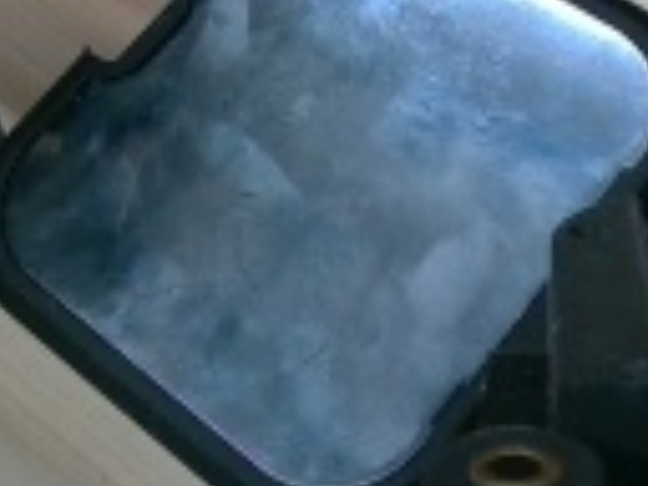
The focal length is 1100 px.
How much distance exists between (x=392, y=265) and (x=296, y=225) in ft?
0.043

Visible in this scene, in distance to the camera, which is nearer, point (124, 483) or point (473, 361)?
point (473, 361)

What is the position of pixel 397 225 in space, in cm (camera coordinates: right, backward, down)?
(0.9, -12.7, -0.2)

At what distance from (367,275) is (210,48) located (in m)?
0.039

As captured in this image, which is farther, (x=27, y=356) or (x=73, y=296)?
(x=27, y=356)

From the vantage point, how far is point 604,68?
12.4 centimetres

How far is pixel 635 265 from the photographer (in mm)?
87

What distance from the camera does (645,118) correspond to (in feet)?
0.355

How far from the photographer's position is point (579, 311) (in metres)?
0.082

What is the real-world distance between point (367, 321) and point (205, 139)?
3.2cm

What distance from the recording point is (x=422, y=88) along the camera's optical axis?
0.133 metres

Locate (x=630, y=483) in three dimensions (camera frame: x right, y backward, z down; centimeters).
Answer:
(2.1, -7.2, 1.6)

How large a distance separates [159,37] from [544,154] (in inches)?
2.10

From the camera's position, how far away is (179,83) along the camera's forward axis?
14.4 centimetres

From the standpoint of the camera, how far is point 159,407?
0.420 feet

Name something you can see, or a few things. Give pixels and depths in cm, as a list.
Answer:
- container (331, 184): 13.2 cm

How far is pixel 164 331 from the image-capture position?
0.131 metres
